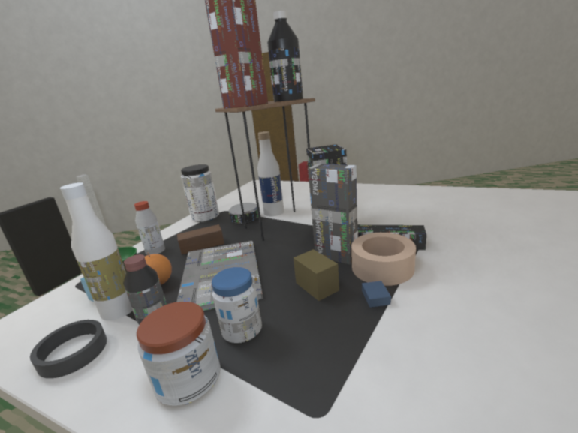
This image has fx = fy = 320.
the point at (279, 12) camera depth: 66.9 cm.
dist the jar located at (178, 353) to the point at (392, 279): 36.0 cm.
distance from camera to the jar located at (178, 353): 34.7 cm.
